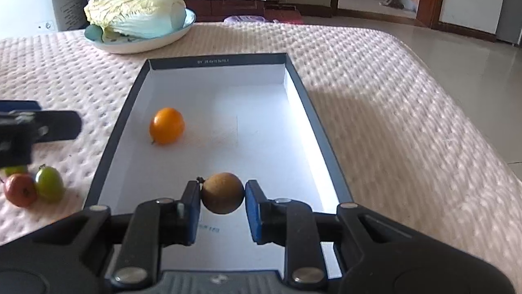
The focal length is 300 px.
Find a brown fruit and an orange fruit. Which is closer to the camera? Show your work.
Brown fruit: at (19, 190), depth ≈ 21.5 cm
Orange fruit: at (166, 125), depth ≈ 27.9 cm
Depths: 21.5 < 27.9
Closer: brown fruit
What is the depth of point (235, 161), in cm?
26.9
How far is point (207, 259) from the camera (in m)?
0.190
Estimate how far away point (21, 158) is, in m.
0.114
